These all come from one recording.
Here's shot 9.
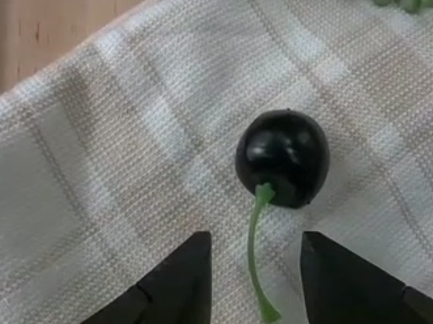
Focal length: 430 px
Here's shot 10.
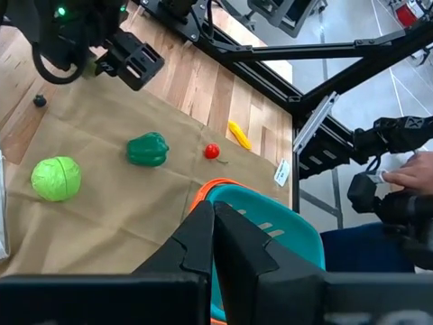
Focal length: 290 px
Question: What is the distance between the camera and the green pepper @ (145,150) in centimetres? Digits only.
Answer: 38.6

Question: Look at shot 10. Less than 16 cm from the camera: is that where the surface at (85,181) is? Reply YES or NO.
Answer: NO.

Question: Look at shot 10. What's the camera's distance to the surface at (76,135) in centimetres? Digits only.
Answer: 36.6

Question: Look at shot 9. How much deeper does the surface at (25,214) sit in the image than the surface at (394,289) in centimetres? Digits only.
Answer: 4.1

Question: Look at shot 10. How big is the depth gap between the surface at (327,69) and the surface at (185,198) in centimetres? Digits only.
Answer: 248.8

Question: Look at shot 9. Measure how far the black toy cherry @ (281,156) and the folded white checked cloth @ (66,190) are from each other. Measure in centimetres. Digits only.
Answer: 6.0

